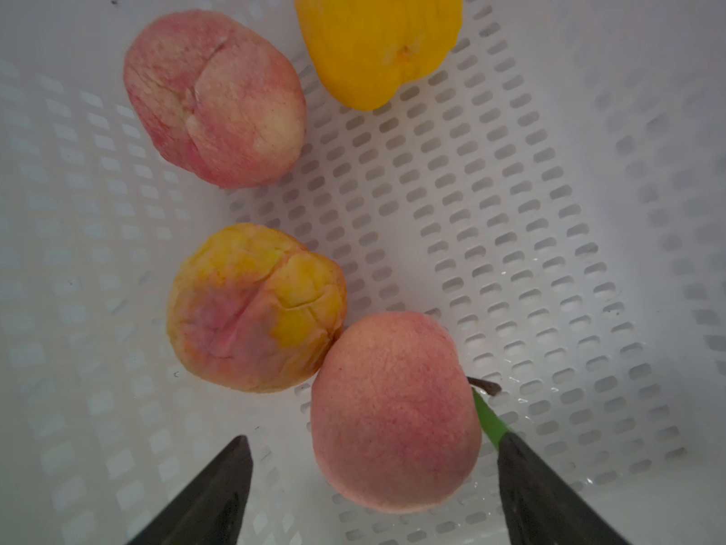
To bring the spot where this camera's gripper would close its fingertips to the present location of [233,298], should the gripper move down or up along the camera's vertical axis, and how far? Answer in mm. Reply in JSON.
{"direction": "up", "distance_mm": 43}

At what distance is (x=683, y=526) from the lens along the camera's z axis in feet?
0.462

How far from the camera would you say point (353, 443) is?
0.099 metres

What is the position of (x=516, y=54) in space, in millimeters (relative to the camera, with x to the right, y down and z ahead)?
(73, -98, 147)

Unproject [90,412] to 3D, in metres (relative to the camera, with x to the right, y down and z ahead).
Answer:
(-0.091, 0.044, 0.101)

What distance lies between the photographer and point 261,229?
115 millimetres

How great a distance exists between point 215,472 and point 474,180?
148mm

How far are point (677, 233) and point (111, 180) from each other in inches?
9.50

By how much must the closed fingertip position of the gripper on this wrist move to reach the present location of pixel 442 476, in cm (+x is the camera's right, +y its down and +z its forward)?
(2.5, 0.9, 0.1)

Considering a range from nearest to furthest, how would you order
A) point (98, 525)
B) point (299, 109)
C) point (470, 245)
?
point (98, 525) < point (299, 109) < point (470, 245)

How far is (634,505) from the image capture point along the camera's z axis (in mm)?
144

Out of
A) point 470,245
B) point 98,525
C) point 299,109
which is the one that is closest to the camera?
point 98,525

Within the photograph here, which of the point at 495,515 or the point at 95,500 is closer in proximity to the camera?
the point at 95,500

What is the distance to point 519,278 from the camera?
0.491ft

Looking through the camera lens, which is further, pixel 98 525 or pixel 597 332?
pixel 597 332

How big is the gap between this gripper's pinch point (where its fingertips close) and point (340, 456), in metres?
0.011

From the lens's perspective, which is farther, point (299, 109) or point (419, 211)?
point (419, 211)

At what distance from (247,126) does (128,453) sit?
4.63 inches

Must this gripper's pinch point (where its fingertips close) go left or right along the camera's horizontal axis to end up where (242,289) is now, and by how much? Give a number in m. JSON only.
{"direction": "left", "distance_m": 0.040}

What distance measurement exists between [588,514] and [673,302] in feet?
0.384

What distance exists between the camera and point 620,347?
0.142 meters

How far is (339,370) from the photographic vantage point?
0.106 m

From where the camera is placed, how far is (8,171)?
10.4 centimetres

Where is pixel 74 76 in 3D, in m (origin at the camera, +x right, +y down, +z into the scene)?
(-0.126, -0.080, 0.133)

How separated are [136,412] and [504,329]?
160 mm

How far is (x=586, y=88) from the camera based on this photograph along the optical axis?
0.452ft
